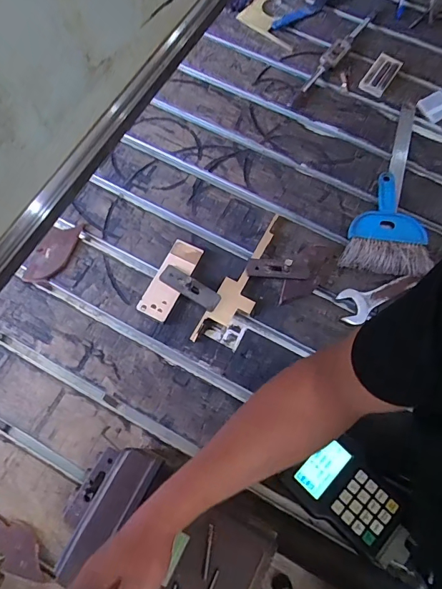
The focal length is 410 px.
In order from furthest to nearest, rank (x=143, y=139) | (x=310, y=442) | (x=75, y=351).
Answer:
(x=143, y=139) > (x=75, y=351) > (x=310, y=442)

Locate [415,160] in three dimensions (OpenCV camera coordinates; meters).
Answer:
(0.347, -0.239, 0.728)

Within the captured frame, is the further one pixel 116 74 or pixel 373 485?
pixel 373 485

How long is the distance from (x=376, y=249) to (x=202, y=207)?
28.8cm

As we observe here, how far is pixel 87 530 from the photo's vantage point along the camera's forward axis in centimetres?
42.8

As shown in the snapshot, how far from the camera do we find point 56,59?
26.8 centimetres

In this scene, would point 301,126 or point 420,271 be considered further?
point 301,126

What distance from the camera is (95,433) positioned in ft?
1.833

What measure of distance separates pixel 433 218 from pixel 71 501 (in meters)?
0.694

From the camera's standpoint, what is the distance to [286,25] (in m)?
0.845

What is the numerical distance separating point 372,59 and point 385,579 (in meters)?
0.881

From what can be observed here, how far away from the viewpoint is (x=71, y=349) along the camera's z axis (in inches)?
23.52

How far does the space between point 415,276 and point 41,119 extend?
1.829 ft

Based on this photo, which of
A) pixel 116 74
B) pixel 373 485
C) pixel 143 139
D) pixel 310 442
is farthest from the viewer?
pixel 143 139

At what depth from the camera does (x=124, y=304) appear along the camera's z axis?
2.050ft

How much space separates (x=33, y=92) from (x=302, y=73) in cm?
66.5

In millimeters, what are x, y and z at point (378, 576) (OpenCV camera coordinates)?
(197, 352, 509)

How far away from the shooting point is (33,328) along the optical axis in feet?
1.994

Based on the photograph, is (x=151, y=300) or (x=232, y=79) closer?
(x=151, y=300)

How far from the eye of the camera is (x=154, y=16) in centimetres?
33.9

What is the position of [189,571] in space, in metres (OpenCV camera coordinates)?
(-0.032, 0.285, 0.419)

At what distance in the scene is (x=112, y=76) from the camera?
1.060 ft

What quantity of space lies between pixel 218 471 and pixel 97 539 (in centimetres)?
16.1
